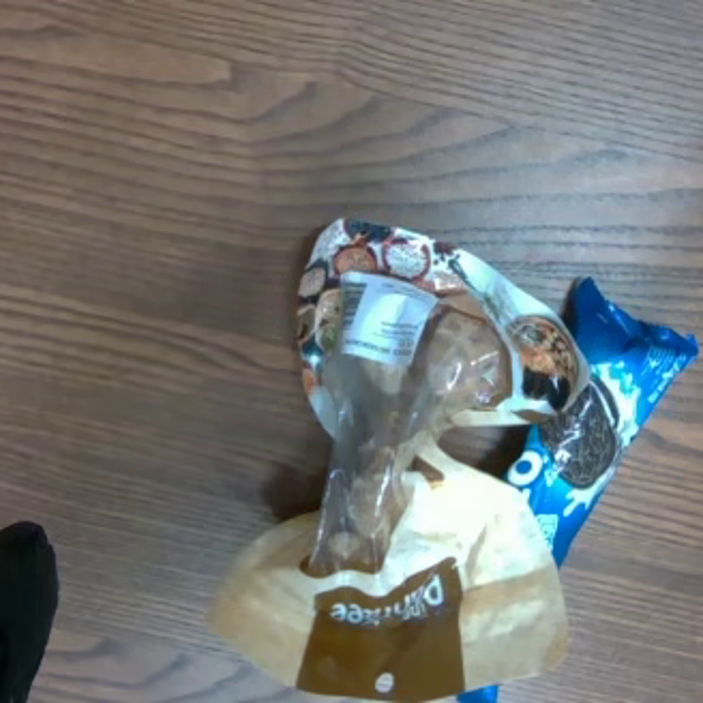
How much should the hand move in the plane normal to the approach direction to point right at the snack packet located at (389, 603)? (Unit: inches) 0.4 inches left, 6.4 inches down
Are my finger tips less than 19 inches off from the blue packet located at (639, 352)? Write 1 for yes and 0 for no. 1
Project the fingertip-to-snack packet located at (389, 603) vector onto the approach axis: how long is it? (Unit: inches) 5.4 inches
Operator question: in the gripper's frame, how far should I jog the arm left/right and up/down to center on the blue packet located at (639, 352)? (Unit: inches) 3.8 inches right, 2.8 inches down
